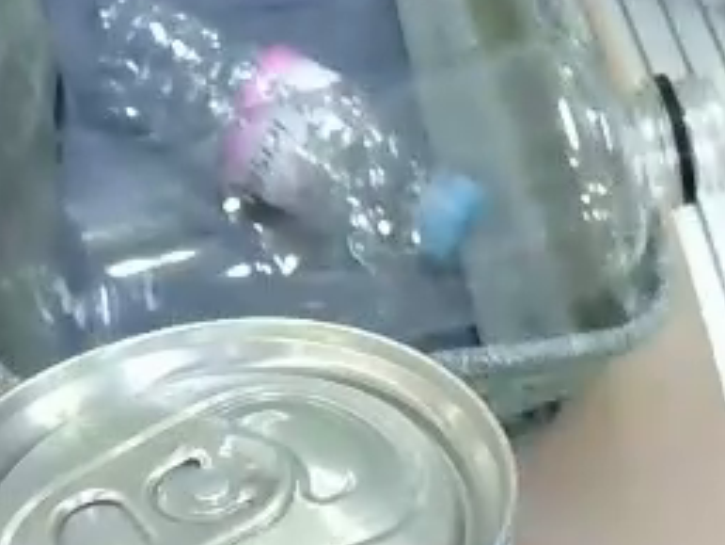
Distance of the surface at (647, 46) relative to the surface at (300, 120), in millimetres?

360 millimetres

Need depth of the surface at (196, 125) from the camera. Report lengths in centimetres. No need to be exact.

41 centimetres

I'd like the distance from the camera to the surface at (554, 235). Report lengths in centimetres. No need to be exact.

39 centimetres

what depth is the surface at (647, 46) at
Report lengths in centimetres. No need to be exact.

64 centimetres

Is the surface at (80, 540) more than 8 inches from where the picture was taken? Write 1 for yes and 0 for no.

0

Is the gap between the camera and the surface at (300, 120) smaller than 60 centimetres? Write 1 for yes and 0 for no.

1

